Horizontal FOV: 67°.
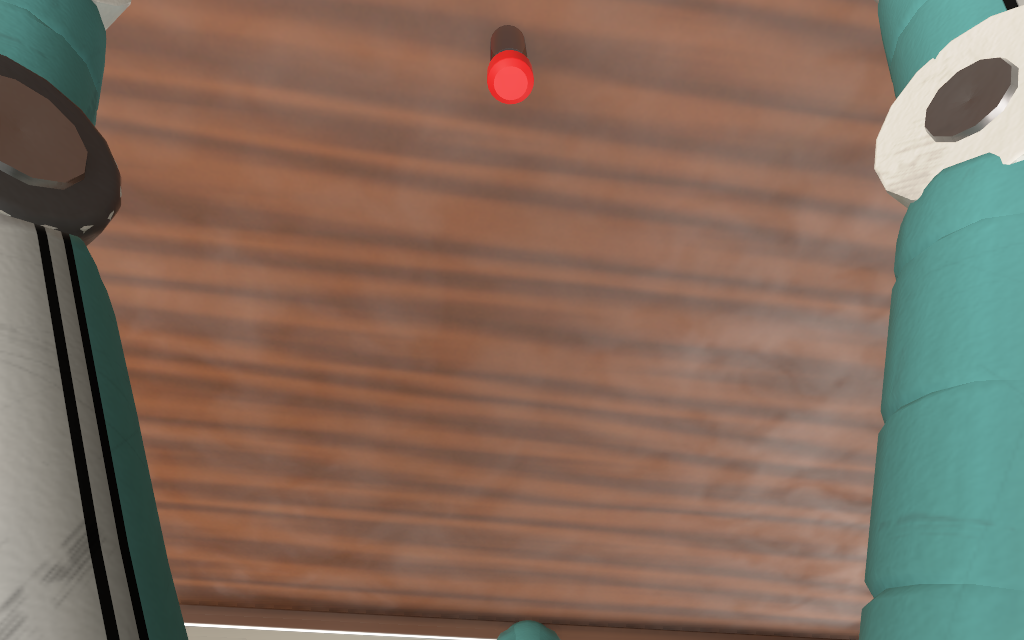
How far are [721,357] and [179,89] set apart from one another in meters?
0.243

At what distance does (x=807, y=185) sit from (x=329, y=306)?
19.8cm

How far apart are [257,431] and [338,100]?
167mm

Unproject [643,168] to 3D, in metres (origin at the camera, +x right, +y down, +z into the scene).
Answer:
(0.050, -0.058, 0.293)

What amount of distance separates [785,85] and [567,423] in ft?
0.572

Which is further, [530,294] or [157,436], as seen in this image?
[157,436]

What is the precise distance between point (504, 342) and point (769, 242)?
0.386 ft

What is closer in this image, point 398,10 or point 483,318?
point 398,10

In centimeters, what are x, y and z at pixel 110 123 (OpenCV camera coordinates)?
(-14.5, -7.1, 27.8)

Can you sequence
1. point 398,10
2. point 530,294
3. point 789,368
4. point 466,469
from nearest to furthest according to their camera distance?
point 398,10, point 530,294, point 789,368, point 466,469

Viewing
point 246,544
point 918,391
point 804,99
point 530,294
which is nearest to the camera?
point 918,391

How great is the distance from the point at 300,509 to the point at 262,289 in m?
0.131

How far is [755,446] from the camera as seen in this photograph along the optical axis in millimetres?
375

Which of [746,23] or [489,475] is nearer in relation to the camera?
[746,23]

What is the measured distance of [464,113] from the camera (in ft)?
0.916

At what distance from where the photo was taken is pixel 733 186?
298 millimetres

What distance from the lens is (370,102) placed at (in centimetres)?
27.6

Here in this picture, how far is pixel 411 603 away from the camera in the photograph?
43.6 centimetres

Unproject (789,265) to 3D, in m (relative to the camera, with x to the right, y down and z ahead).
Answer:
(0.115, -0.023, 0.318)

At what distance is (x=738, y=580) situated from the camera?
1.415 feet

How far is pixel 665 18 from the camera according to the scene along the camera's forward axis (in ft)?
0.862

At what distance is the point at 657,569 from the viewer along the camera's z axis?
1.392ft

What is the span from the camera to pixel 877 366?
349mm
